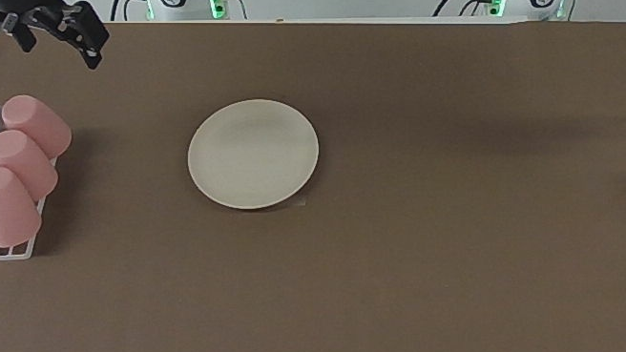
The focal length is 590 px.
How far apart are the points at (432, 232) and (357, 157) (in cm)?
19.2
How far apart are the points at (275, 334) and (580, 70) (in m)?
0.776
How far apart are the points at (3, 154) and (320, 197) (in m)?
0.483
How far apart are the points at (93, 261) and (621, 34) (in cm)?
110.4
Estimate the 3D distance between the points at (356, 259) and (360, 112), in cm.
29.9
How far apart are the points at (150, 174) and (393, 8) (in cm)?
124.7
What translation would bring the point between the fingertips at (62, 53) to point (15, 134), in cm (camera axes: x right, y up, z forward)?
-13.9, -10.1, 13.7
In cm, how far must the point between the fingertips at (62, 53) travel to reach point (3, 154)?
22.6
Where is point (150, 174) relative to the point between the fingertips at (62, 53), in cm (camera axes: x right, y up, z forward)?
1.1, -17.0, 28.0
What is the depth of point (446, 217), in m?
0.988
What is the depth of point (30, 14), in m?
0.660
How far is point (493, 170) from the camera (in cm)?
104.1
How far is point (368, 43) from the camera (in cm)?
121.6
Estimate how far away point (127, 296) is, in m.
0.895
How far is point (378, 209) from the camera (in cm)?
99.2
